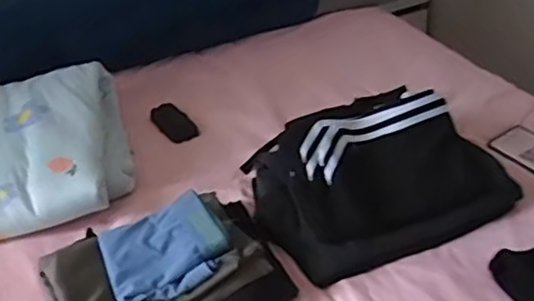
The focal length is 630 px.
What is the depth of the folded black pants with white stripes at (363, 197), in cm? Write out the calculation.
Edge pixels: (265, 235), (490, 153)
True span ≈ 33.7 cm
Apparent span = sqrt((490 - 265)^2 + (235 - 153)^2) = 239 px
Distance from the camera = focal length * true span / apparent span = 630 * 33.7 / 239 = 88.8 cm
